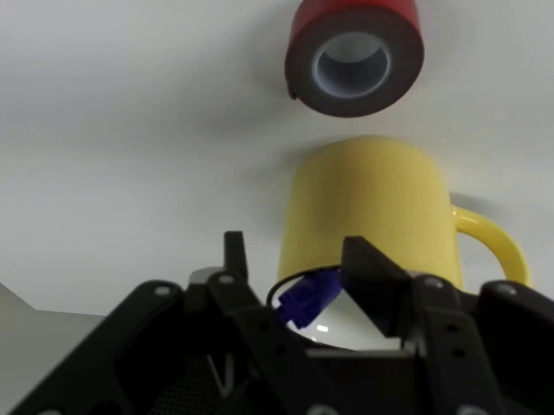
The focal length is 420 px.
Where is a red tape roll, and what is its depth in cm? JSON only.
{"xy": [356, 46], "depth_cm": 18.6}
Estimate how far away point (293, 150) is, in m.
0.246
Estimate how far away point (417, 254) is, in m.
0.188
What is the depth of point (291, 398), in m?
0.073
